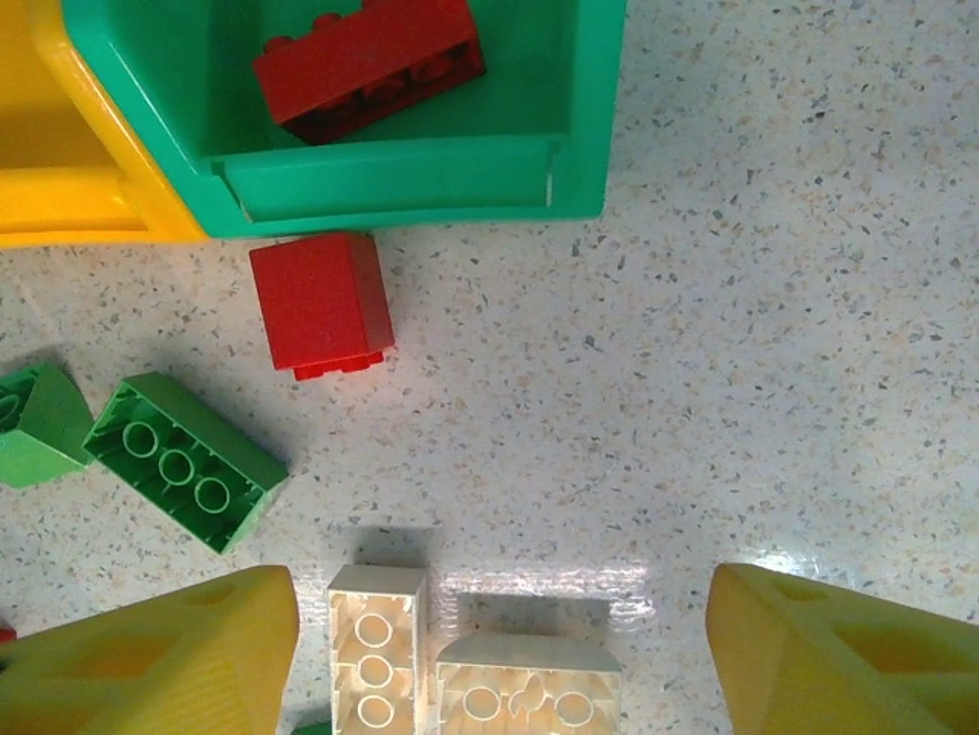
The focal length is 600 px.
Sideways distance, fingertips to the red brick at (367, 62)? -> 3.7 cm left.
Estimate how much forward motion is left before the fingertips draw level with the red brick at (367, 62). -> Approx. 12.1 cm.
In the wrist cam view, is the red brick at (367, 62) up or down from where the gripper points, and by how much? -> 7.7 cm up.
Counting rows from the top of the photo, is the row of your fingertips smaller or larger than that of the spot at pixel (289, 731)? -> Smaller.
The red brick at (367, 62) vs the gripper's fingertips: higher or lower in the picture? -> Higher.
